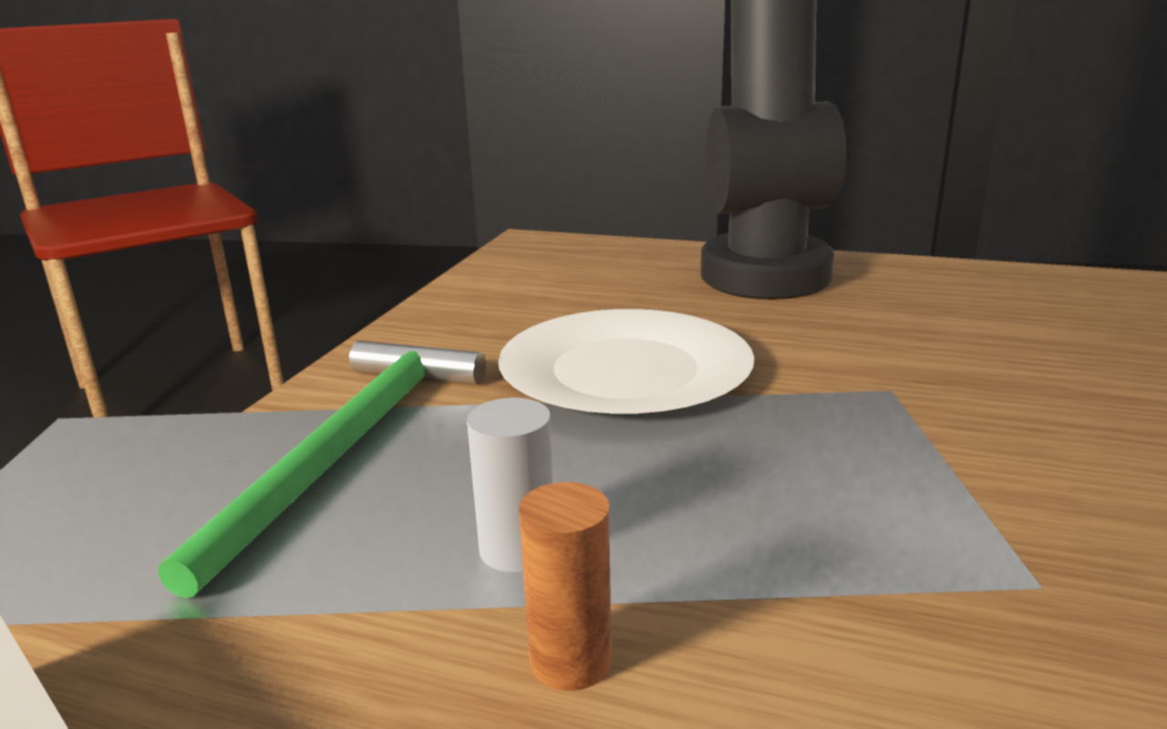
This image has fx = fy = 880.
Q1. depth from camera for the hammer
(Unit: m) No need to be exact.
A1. 0.57 m

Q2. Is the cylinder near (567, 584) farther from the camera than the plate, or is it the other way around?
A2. The plate

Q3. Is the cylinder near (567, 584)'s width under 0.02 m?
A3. Nope

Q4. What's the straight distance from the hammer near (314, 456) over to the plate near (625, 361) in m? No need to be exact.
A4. 0.27 m

